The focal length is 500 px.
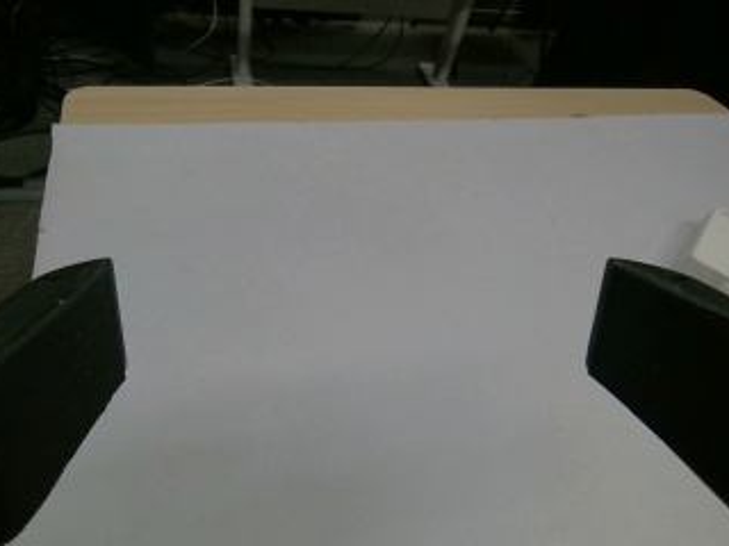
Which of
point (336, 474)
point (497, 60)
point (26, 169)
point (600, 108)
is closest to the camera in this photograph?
point (336, 474)

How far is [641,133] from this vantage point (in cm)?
54.6

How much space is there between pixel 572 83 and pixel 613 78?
102 mm

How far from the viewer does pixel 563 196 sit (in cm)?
43.5

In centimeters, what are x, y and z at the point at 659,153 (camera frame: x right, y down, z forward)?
(29.6, -12.1, 52.2)

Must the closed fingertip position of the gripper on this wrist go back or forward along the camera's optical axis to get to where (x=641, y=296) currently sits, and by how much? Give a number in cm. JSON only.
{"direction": "back", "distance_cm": 2.5}

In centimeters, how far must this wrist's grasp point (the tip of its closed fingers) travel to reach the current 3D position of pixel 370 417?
16.4

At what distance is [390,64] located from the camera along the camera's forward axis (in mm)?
1954

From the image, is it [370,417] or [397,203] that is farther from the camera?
[397,203]

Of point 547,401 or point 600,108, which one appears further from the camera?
point 600,108

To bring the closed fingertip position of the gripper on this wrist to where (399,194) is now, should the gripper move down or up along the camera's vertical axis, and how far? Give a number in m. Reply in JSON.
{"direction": "up", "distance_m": 0.064}

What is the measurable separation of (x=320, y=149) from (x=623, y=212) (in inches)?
10.33

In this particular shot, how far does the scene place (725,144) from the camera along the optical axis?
22.35 inches

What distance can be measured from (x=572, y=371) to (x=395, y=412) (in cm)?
11.9

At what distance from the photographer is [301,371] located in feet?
0.88

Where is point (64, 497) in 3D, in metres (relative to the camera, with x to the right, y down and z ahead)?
(-0.129, 0.097, 0.201)

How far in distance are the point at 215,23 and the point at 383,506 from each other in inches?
78.82

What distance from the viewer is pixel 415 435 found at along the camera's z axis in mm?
258

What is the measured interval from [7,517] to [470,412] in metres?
0.24

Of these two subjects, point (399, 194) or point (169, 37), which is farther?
point (169, 37)

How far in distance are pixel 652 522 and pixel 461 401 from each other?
0.10 m

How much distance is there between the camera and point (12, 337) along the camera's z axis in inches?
2.37

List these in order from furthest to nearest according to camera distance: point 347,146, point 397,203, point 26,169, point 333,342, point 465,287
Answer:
point 26,169
point 347,146
point 397,203
point 465,287
point 333,342

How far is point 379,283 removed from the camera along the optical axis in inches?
12.77

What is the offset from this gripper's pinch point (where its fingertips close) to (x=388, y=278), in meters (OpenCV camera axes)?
(0.014, 0.002, 0.216)

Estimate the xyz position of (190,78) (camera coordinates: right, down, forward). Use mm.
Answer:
(-582, -649, 1602)

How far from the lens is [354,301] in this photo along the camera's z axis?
30.9 centimetres
